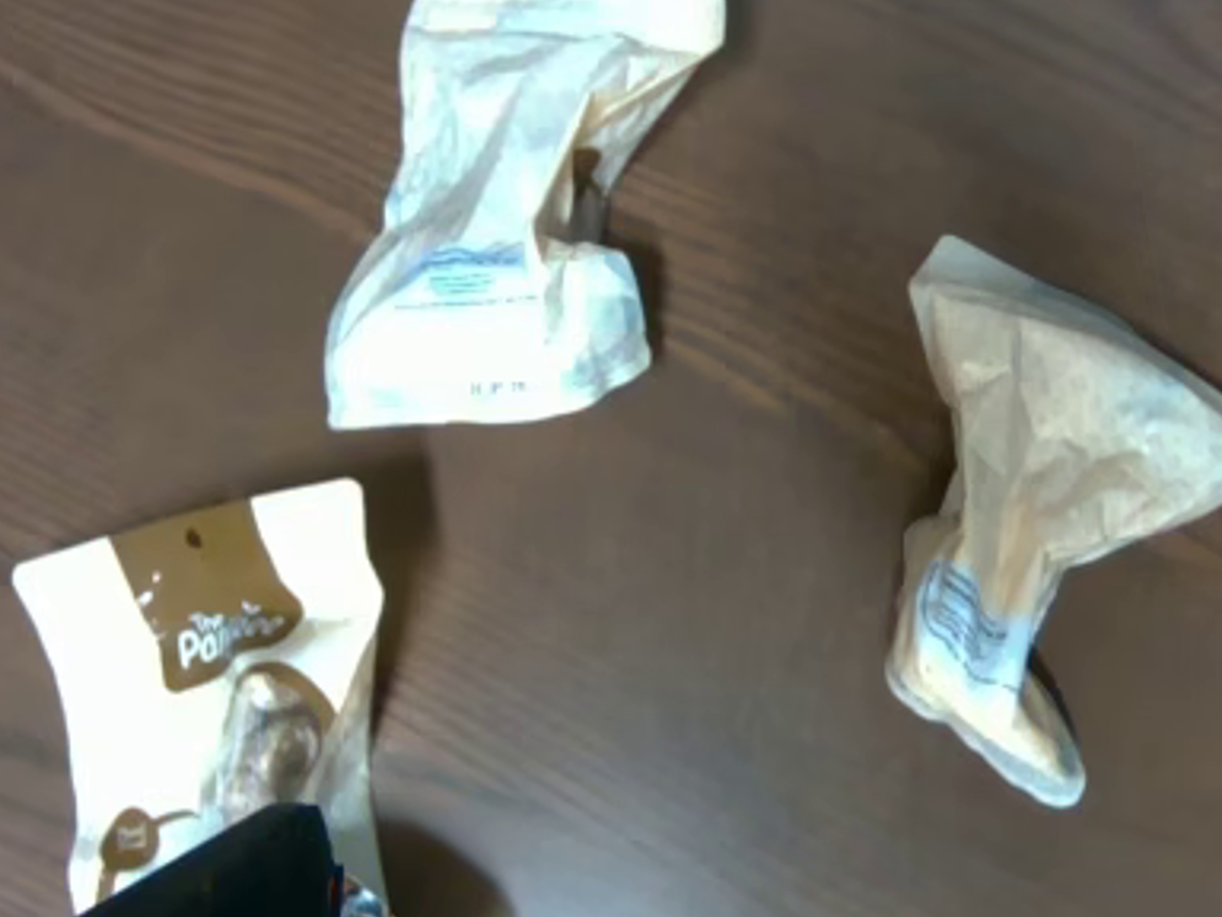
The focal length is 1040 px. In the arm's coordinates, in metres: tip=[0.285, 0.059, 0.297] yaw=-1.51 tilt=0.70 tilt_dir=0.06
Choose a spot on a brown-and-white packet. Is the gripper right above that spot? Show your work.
Brown-and-white packet: at (214, 705)
Going straight down, the gripper lands at: (727, 781)
Offset right in the picture ≈ -0.194 m
Offset up in the picture ≈ 0.025 m
Picture right, in the arm's axes = (cos(yaw), sin(yaw)) = (cos(-1.51), sin(-1.51)) = (0.061, -0.998)
Picture up, in the arm's axes = (-sin(yaw), cos(yaw)) = (0.998, 0.061)
Move = offset right × picture right + offset up × picture up = -0.194 × (0.061, -0.998) + 0.025 × (0.998, 0.061) = (0.013, 0.195) m
New position = tip + move = (0.285, 0.059) + (0.013, 0.195) = (0.298, 0.254) m
Length of the move = √(0.013² + 0.195²) = 0.195 m
Lined up (within 0.02 m)? 0.195 ≥ 0.02, so no
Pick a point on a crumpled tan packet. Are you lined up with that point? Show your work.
Crumpled tan packet: at (1045, 530)
Going straight down, the gripper lands at: (727, 781)
Offset right in the picture ≈ 0.112 m
Offset up in the picture ≈ 0.087 m
Picture right, in the arm's axes = (cos(yaw), sin(yaw)) = (cos(-1.51), sin(-1.51)) = (0.061, -0.998)
Picture up, in the arm's axes = (-sin(yaw), cos(yaw)) = (0.998, 0.061)
Move = offset right × picture right + offset up × picture up = 0.112 × (0.061, -0.998) + 0.087 × (0.998, 0.061) = (0.094, -0.106) m
New position = tip + move = (0.285, 0.059) + (0.094, -0.106) = (0.379, -0.047) m
Length of the move = √(0.094² + (-0.106)²) = 0.142 m
Lined up (within 0.02 m)? 0.142 ≥ 0.02, so no
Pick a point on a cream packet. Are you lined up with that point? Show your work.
Cream packet: at (504, 195)
Going straight down, the gripper lands at: (727, 781)
Offset right in the picture ≈ -0.085 m
Offset up in the picture ≈ 0.212 m
Picture right, in the arm's axes = (cos(yaw), sin(yaw)) = (cos(-1.51), sin(-1.51)) = (0.061, -0.998)
Picture up, in the arm's axes = (-sin(yaw), cos(yaw)) = (0.998, 0.061)
Move = offset right × picture right + offset up × picture up = -0.085 × (0.061, -0.998) + 0.212 × (0.998, 0.061) = (0.206, 0.098) m
New position = tip + move = (0.285, 0.059) + (0.206, 0.098) = (0.491, 0.157) m
Length of the move = √(0.206² + 0.098²) = 0.228 m
Lined up (within 0.02 m)? 0.228 ≥ 0.02, so no
